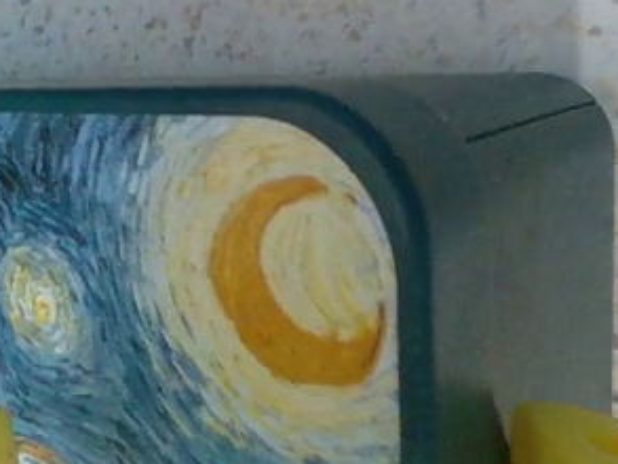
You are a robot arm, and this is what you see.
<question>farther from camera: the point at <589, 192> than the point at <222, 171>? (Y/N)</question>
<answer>Y</answer>
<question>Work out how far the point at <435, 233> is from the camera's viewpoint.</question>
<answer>roughly 7.2 centimetres</answer>
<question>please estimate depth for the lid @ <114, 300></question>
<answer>roughly 9.0 centimetres</answer>
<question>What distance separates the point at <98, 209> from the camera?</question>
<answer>roughly 8.8 centimetres</answer>
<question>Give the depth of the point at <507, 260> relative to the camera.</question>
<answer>roughly 8.9 centimetres</answer>
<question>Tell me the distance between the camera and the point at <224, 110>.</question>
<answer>roughly 7.7 centimetres</answer>
